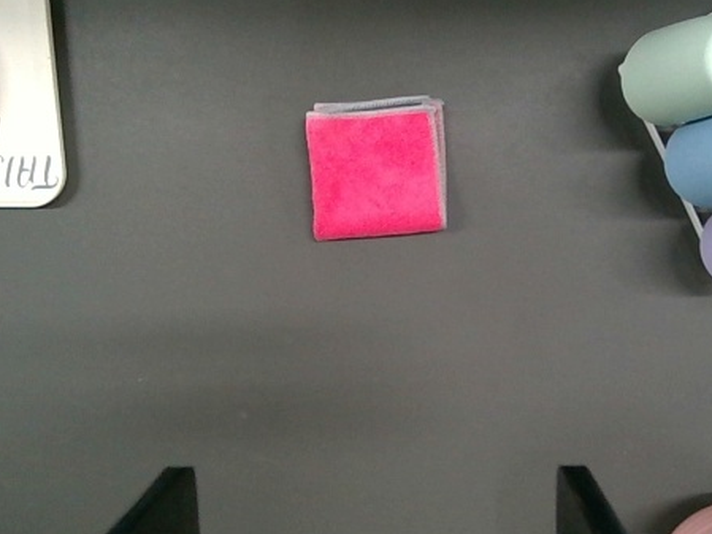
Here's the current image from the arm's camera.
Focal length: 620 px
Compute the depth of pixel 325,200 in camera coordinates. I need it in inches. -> Pixel 325,200 lies at roughly 21.8 in from the camera.
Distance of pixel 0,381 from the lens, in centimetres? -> Pixel 0,381 appears at a camera distance of 64.3 cm.
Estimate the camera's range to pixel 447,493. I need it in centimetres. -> The depth of pixel 447,493 is 61.0 cm.
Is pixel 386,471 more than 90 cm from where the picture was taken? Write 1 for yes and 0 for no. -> 0
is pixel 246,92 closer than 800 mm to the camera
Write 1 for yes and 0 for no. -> 1
